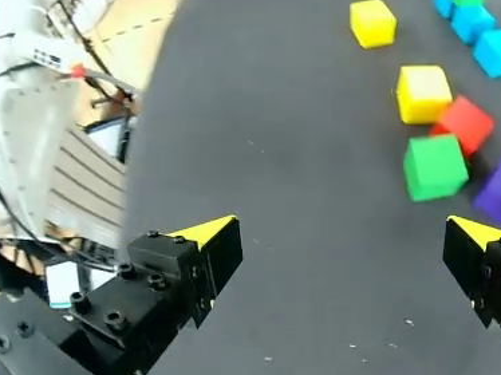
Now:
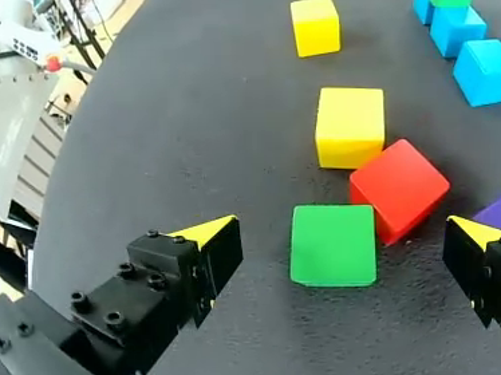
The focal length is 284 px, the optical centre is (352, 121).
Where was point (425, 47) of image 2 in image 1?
[449, 36]
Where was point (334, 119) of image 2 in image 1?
[417, 89]
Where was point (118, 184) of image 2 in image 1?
[223, 162]
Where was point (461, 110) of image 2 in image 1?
[483, 81]
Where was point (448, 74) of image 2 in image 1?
[469, 57]
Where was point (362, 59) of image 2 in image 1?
[409, 48]
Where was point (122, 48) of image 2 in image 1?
[175, 47]
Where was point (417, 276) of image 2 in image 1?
[478, 188]
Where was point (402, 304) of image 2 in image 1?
[473, 207]
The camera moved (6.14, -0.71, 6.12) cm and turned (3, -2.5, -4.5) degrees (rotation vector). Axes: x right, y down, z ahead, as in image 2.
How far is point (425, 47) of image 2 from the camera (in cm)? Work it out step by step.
Match in image 1: (449, 36)
Lens distortion: too large to triangulate
Estimated depth ~ 20.3 cm
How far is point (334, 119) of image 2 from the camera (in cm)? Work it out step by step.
Match in image 1: (417, 89)
Lens distortion: small
Corrected for the turn = (417, 89) rotated by (-3, 2.5, 4.5) degrees = (432, 109)
Parallax in x = 432 - 334 = 98 px
Pixels from centre = 432 - 352 = 80 px
Depth = (focal length * move right - pixels from centre * move ahead) / parallax = (284 * 6.14 - 80 * 6.12) / 98 = (1743.76 - 489.6) / 98 = 1254.16 / 98 = 12.8 cm
